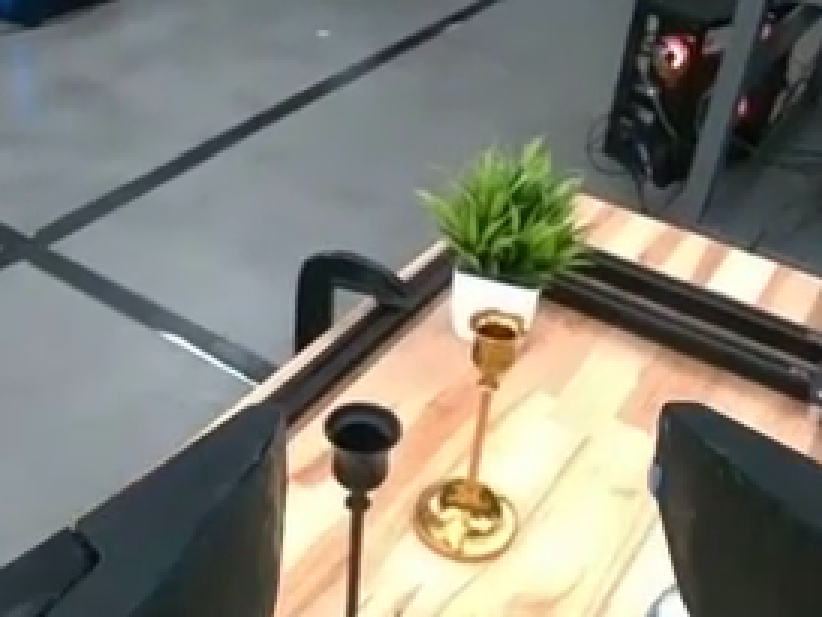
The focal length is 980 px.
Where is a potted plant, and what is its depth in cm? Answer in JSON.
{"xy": [507, 206], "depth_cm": 74.8}
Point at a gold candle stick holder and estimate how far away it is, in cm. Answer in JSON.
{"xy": [465, 513], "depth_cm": 65.7}
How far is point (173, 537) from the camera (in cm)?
7.3
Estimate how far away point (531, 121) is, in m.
3.356
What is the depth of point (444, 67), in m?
3.732
